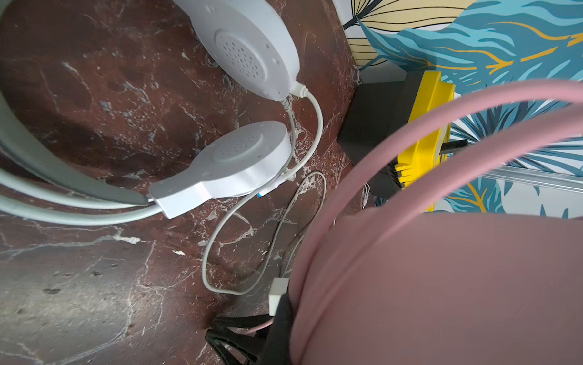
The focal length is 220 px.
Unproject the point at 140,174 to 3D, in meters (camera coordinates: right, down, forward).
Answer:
(-0.135, -0.007, 0.199)

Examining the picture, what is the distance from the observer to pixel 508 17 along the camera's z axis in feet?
1.003

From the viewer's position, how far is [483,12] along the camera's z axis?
312 millimetres

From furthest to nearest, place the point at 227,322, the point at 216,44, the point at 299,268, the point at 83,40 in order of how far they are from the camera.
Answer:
1. the point at 227,322
2. the point at 216,44
3. the point at 83,40
4. the point at 299,268

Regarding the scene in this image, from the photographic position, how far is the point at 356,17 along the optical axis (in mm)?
395

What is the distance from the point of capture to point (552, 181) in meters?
0.576

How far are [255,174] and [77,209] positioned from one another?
0.456 feet

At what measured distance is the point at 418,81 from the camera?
383 millimetres

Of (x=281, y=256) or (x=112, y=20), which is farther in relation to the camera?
(x=281, y=256)

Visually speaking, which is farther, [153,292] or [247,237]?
[247,237]

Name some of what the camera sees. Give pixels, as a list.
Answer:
- pink band (401,145)

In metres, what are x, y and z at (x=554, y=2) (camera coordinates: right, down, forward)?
(0.345, -0.221, 0.272)

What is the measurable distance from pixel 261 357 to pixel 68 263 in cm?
20.0

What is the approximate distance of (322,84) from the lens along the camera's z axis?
0.379 m

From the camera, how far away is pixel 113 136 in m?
0.179

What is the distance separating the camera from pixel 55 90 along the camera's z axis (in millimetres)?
151

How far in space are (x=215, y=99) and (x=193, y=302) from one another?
22.9 cm

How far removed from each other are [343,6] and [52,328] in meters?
0.534
